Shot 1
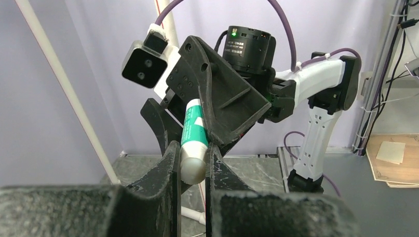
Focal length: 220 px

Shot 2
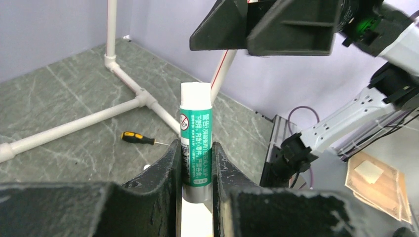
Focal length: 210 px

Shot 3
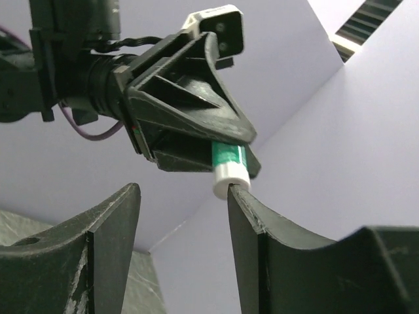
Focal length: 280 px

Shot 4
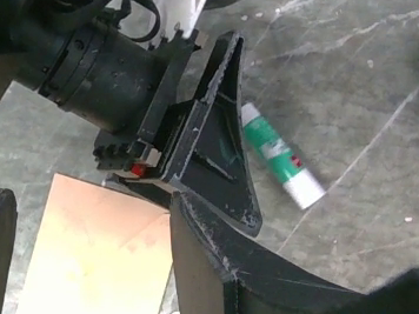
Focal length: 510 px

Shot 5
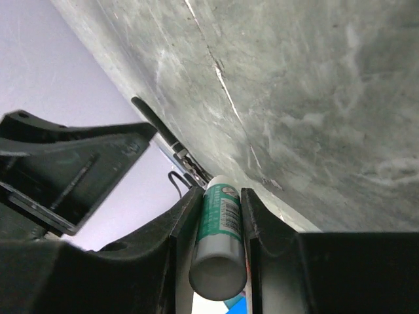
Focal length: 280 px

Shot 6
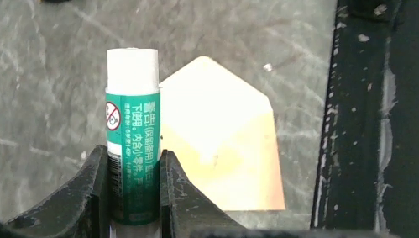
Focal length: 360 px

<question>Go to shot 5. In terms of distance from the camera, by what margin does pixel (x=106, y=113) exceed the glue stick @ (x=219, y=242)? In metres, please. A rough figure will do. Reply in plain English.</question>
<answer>The gap is 0.53 m.</answer>
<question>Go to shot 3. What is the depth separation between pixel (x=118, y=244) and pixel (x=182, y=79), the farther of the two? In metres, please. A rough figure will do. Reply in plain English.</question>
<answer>Around 0.10 m, I think.</answer>
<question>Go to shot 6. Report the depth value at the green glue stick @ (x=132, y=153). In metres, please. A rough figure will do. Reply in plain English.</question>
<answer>About 0.12 m from the camera.</answer>
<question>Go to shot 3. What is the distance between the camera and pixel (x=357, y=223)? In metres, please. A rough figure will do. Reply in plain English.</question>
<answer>Looks like 0.66 m.</answer>
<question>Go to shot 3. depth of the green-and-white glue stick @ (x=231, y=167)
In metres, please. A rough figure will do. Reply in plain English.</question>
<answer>About 0.15 m from the camera.</answer>
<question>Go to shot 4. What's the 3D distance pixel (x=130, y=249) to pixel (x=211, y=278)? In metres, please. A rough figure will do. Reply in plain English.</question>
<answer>Approximately 0.32 m.</answer>
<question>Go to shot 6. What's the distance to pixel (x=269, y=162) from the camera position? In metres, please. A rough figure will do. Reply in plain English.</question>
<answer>0.42 m or so.</answer>
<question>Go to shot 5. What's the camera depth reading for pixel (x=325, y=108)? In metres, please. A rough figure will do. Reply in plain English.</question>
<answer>Depth: 0.06 m.</answer>
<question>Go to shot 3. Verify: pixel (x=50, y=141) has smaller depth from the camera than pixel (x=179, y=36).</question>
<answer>no</answer>
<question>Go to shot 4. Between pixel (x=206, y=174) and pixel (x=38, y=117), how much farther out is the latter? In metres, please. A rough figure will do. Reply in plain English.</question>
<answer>Roughly 0.11 m farther from the camera.</answer>
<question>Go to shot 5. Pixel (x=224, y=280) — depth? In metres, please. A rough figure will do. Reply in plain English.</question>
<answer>0.09 m.</answer>
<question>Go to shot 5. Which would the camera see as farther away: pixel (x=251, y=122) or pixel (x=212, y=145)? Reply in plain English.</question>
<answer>That would be pixel (x=212, y=145).</answer>
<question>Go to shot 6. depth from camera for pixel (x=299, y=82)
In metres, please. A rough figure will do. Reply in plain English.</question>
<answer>Roughly 0.46 m.</answer>
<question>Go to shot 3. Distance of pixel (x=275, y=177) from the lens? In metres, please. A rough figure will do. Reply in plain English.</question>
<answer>Around 0.85 m.</answer>
